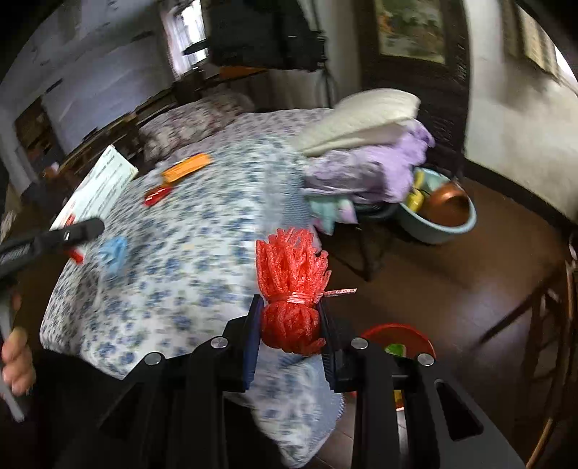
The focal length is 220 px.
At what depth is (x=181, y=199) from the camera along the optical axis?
348mm

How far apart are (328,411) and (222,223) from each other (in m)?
0.335

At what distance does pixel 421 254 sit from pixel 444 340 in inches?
13.88

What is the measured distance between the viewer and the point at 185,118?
1186 mm

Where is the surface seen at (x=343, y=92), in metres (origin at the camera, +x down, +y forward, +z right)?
(-0.995, 1.159, 0.340)

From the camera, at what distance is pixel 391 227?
34.84 inches

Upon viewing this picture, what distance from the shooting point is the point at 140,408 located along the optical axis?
4.0 cm

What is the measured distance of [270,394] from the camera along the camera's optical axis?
0.552 feet

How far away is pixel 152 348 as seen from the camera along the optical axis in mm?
172

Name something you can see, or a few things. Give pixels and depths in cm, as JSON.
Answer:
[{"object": "orange packet", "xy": [186, 166], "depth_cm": 38.8}, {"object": "blue-flowered bedspread", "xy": [188, 260], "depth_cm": 24.0}, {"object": "light blue basin", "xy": [444, 224], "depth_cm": 69.2}, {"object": "small red wrapper", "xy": [157, 195], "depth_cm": 35.7}, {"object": "red bin", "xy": [397, 341], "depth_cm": 48.3}, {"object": "white pillow", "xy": [361, 115], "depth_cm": 46.2}]

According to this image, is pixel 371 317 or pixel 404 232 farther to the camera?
pixel 404 232

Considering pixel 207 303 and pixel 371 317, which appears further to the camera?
pixel 371 317

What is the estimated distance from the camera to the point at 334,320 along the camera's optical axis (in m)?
0.094

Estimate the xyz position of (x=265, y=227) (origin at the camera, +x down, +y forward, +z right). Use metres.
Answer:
(-0.025, 0.287, -0.032)

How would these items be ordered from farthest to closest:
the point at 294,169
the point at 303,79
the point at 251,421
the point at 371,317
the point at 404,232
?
the point at 303,79 → the point at 404,232 → the point at 371,317 → the point at 294,169 → the point at 251,421

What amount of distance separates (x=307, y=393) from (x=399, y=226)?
0.838 meters

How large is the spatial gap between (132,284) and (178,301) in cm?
9.4

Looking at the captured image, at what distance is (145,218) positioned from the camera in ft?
1.102
